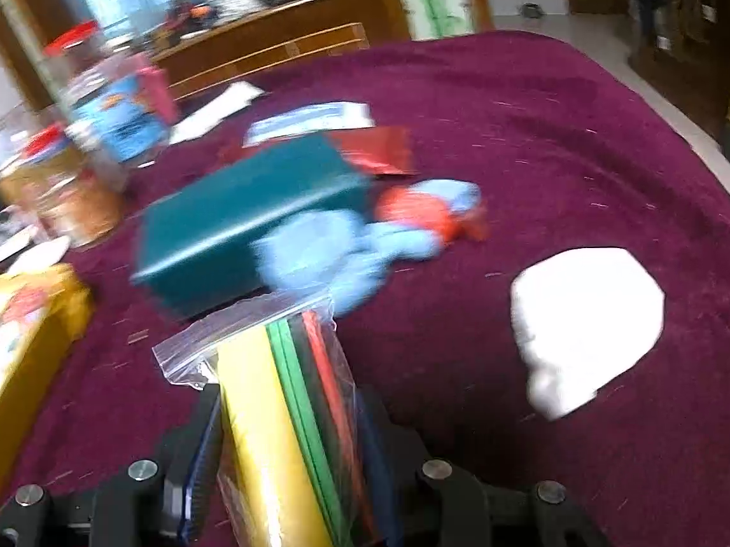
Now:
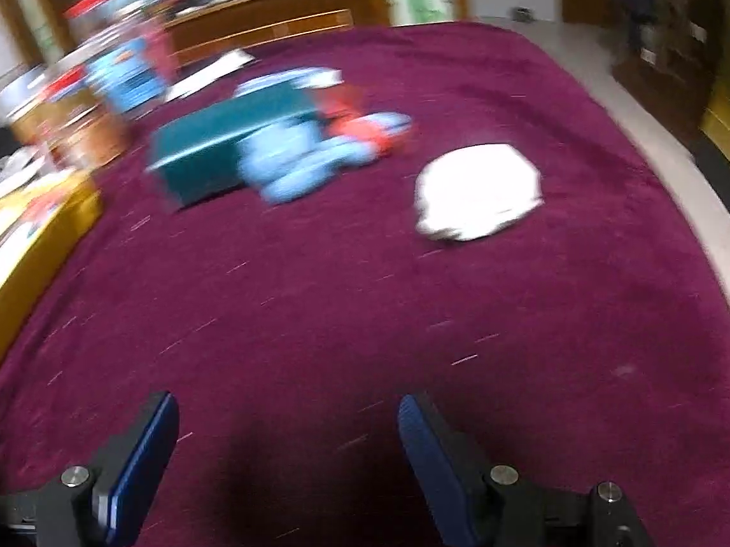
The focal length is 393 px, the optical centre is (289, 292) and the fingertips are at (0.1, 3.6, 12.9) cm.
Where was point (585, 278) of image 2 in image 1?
[713, 433]
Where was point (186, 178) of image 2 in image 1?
[187, 286]
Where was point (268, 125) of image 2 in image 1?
[293, 213]
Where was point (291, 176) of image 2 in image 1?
[333, 288]
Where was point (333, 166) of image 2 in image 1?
[386, 263]
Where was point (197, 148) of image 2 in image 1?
[197, 250]
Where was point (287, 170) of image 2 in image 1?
[326, 280]
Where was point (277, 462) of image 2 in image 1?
out of view
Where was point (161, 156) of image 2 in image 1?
[153, 260]
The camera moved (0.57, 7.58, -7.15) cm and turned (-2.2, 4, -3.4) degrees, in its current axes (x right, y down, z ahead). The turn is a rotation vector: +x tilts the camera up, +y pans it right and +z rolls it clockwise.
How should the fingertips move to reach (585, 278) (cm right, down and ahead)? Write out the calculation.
Match in image 1: (713, 433)
Lens distortion: too large to triangulate
Depth by eye ≈ 17.7 cm
Right of the camera ≈ 16.8 cm
Down from the camera ≈ -0.8 cm
Offset = (right, down, depth) - fingertips = (16.8, -0.8, 17.7) - (0.1, 3.6, 12.9) = (16.7, -4.4, 4.8) cm
Between the fingers? no
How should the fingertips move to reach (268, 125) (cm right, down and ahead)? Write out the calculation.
Match in image 1: (293, 213)
Lens distortion: too large to triangulate
Depth by eye ≈ 27.9 cm
Right of the camera ≈ -1.6 cm
Down from the camera ≈ -12.7 cm
Offset = (right, down, depth) - fingertips = (-1.6, -12.7, 27.9) - (0.1, 3.6, 12.9) = (-1.7, -16.3, 15.0) cm
Between the fingers? no
